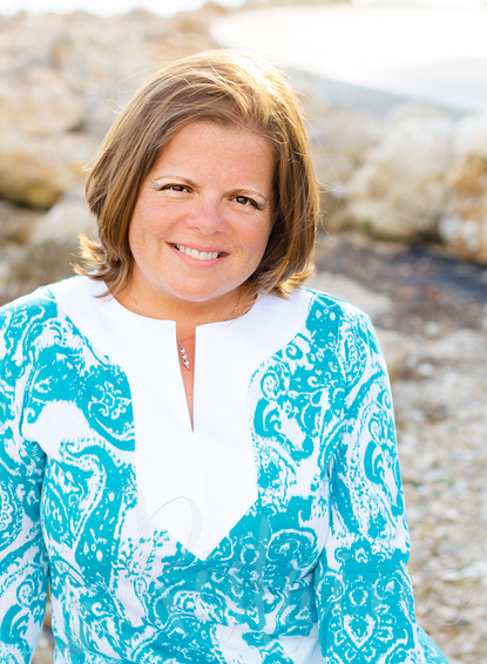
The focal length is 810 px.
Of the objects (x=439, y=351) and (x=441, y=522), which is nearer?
(x=441, y=522)

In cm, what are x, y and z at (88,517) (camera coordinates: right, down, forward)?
(-31, 37, 161)

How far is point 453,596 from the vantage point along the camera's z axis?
11.1 feet

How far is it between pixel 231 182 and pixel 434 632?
228 centimetres

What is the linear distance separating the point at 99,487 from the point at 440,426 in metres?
3.54

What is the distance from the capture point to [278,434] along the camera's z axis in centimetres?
171

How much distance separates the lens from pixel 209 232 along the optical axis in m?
1.64

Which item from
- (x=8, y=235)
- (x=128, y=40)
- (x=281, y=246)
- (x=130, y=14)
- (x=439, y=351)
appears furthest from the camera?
(x=130, y=14)

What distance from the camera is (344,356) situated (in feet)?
5.89

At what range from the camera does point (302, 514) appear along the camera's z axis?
168 cm

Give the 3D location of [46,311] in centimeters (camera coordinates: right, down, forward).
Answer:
(-42, -4, 172)

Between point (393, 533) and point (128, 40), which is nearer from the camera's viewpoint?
point (393, 533)

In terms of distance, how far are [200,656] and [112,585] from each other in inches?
9.6

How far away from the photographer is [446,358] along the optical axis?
579 centimetres

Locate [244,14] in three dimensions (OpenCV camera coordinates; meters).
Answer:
(0.04, -10.41, 26.78)

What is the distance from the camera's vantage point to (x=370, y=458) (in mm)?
1751

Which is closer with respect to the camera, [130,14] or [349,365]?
[349,365]

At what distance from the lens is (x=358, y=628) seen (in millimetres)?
1708

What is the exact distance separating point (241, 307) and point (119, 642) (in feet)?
2.55

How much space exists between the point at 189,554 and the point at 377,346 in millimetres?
627

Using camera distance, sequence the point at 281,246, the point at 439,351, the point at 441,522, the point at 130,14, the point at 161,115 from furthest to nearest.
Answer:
the point at 130,14 > the point at 439,351 > the point at 441,522 > the point at 281,246 > the point at 161,115

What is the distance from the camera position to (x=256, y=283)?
1.91 meters

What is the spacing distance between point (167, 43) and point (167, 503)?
20.1m
